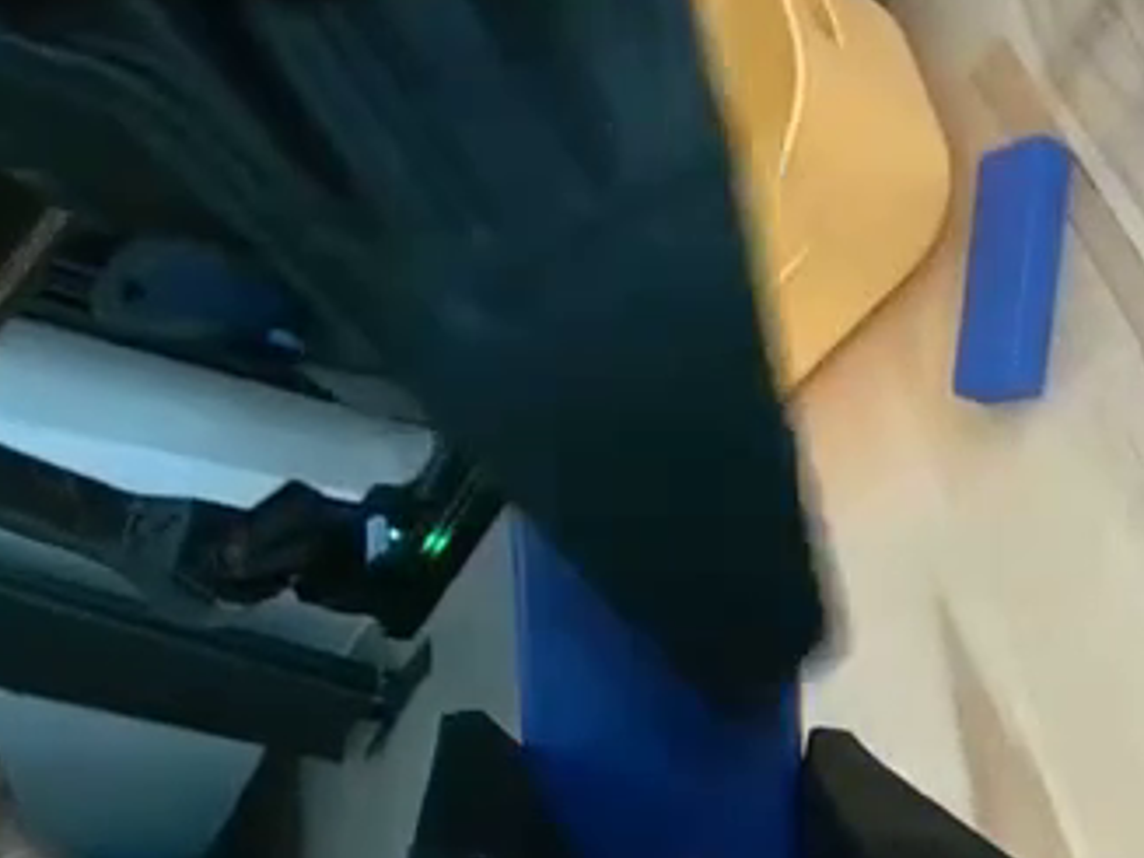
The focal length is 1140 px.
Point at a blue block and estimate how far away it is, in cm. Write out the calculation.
Position in the image: (1012, 264)
Edge pixels: (999, 400), (1028, 142)
Apparent size = √((1028 − 999)² + (400 − 142)²) = 260 px
Actual size ≈ 7.8 cm
Distance = focal length × actual size / apparent size = 1140 × 7.8 / 260 = 34.2 cm
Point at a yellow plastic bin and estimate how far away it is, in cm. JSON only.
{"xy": [827, 110], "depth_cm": 33.3}
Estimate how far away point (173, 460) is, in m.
2.739
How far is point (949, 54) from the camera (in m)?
0.394
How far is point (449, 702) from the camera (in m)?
2.914
